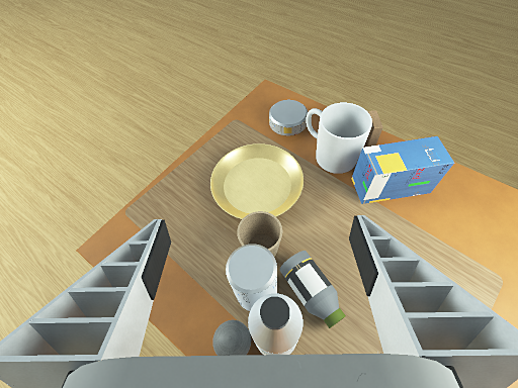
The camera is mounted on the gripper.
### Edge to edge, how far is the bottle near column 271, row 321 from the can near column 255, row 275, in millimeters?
7 mm

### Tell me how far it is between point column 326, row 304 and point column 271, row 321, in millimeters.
158 mm

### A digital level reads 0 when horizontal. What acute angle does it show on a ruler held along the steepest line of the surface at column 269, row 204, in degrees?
1°

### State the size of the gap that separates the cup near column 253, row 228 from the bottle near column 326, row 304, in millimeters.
23 mm

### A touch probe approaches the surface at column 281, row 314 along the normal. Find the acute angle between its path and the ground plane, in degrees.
90°

